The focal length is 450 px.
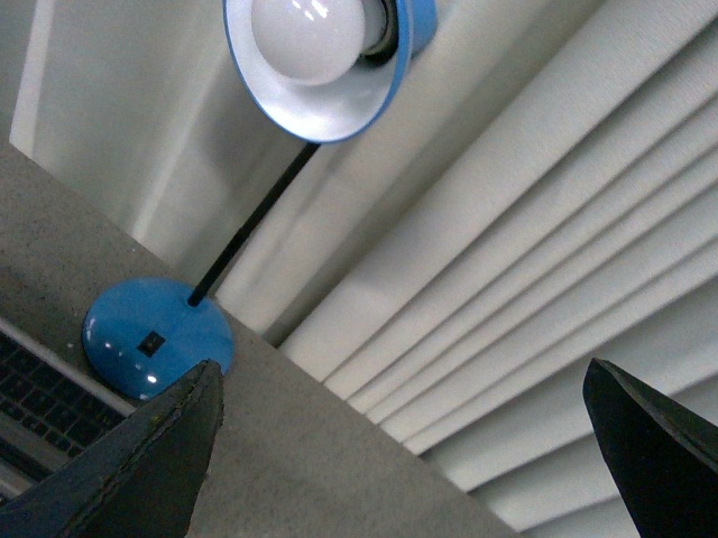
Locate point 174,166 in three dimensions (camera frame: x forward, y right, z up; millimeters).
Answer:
(439, -183, 107)

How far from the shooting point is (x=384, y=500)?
48.4cm

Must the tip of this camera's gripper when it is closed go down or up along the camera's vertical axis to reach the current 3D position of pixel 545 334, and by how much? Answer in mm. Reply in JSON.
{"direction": "down", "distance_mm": 32}

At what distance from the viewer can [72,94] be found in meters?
0.445

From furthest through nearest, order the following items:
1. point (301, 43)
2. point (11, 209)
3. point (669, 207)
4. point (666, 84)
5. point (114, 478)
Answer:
1. point (11, 209)
2. point (669, 207)
3. point (666, 84)
4. point (301, 43)
5. point (114, 478)

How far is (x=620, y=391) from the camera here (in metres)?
0.088

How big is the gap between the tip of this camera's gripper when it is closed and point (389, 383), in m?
0.418

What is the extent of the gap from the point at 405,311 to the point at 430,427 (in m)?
0.170

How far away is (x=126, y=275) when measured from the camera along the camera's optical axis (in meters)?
0.474

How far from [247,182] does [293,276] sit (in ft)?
0.386

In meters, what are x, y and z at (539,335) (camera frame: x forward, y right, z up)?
(0.410, 0.165, -0.056)

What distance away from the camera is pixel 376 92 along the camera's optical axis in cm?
26.2

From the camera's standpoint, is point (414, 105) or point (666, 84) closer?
point (666, 84)

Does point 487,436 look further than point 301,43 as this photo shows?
Yes

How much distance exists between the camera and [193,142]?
16.71 inches

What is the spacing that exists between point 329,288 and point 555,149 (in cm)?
28.6

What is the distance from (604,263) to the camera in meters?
0.362

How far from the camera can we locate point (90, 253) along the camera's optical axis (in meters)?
0.464

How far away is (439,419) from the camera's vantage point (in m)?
0.515

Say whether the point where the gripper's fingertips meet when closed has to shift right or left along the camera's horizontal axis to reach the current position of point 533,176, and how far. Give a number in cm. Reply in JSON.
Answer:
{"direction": "right", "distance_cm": 12.1}

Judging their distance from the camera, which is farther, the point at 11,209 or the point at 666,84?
the point at 11,209

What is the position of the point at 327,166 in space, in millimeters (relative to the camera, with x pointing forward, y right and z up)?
(385, -28, 93)

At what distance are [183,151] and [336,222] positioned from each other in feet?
0.534

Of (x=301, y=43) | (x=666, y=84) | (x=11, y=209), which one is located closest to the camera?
(x=301, y=43)

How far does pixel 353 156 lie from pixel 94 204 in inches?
13.71

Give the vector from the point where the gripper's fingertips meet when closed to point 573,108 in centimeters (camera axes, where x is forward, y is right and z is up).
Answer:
(20.2, 13.8, 13.6)

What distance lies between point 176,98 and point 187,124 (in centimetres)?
6.0
